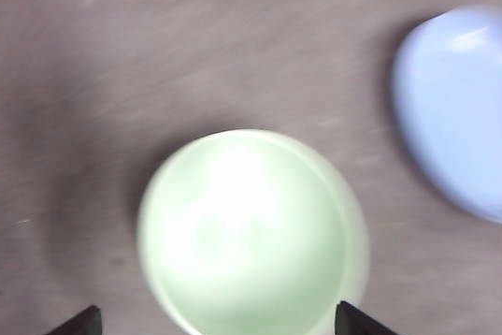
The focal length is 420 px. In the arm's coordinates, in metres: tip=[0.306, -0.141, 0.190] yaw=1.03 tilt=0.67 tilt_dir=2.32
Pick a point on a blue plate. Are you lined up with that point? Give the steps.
Blue plate: at (452, 67)
Going straight down, the gripper lands at: (179, 325)
Gap right in the image ≈ 0.244 m
Gap up in the image ≈ 0.220 m
Image right, in the arm's axes = (cos(yaw), sin(yaw)) = (cos(1.03), sin(1.03)) = (0.515, 0.857)
Image up, in the arm's axes = (-sin(yaw), cos(yaw)) = (-0.857, 0.515)
Move = gap right × image right + gap up × image up = 0.244 × (0.515, 0.857) + 0.220 × (-0.857, 0.515) = (-0.063, 0.322) m
New position = tip + move = (0.306, -0.141) + (-0.063, 0.322) = (0.243, 0.181) m
Distance to move = √((-0.063)² + 0.322²) = 0.328 m
Lined up (within 0.02 m)? 0.328 ≥ 0.02, so no
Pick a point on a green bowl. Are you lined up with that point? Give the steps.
Green bowl: at (251, 232)
Going straight down, the gripper lands at: (179, 325)
Gap right in the image ≈ 0.055 m
Gap up in the image ≈ 0.063 m
Image right, in the arm's axes = (cos(yaw), sin(yaw)) = (cos(1.03), sin(1.03)) = (0.515, 0.857)
Image up, in the arm's axes = (-sin(yaw), cos(yaw)) = (-0.857, 0.515)
Move = gap right × image right + gap up × image up = 0.055 × (0.515, 0.857) + 0.063 × (-0.857, 0.515) = (-0.026, 0.080) m
New position = tip + move = (0.306, -0.141) + (-0.026, 0.080) = (0.280, -0.061) m
Distance to move = √((-0.026)² + 0.080²) = 0.084 m
Lined up (within 0.02 m)? 0.084 ≥ 0.02, so no
